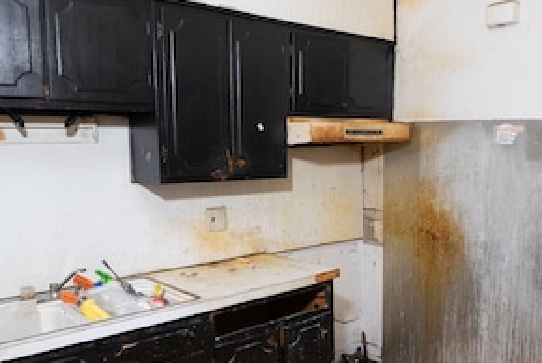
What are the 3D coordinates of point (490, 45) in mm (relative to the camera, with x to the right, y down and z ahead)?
(1212, -740, 2677)

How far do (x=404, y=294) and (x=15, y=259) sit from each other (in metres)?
2.16

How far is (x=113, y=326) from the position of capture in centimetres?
193

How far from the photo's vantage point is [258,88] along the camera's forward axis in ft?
8.56

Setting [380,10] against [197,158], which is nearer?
[197,158]

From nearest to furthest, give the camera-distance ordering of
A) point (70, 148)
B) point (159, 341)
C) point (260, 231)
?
point (159, 341) < point (70, 148) < point (260, 231)

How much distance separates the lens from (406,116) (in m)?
3.16

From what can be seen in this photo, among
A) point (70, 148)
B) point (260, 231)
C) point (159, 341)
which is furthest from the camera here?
point (260, 231)

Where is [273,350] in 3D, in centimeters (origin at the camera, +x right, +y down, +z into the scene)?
(3, 78, 232)

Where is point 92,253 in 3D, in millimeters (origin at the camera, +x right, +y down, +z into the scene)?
(-778, 335, 2453)

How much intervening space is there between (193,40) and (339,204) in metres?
1.43

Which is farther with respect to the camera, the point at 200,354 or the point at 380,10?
the point at 380,10

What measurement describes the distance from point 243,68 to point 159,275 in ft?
3.57

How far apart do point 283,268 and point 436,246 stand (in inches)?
40.0

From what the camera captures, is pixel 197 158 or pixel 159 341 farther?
pixel 197 158

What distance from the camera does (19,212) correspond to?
7.56ft

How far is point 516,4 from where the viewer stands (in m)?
2.53

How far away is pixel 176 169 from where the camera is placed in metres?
2.37

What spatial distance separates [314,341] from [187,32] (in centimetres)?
155

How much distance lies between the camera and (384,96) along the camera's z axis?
317 cm

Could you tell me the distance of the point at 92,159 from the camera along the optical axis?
96.6 inches

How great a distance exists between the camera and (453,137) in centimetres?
288

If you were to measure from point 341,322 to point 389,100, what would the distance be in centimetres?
152
